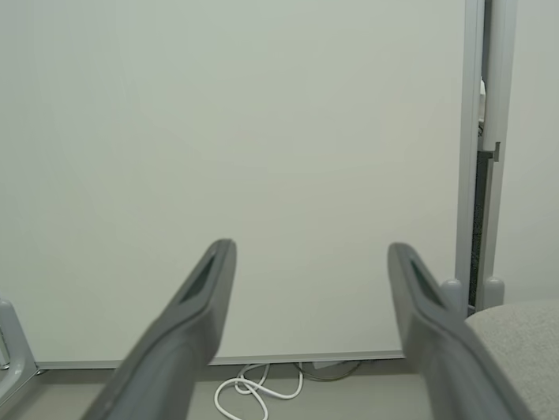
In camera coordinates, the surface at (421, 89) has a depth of 63.2 cm.
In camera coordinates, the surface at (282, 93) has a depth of 66.6 cm.
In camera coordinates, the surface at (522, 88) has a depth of 60.6 cm.
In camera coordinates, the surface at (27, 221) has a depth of 80.6 cm.
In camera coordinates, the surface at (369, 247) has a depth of 72.5 cm.
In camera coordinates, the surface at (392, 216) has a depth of 70.2 cm.
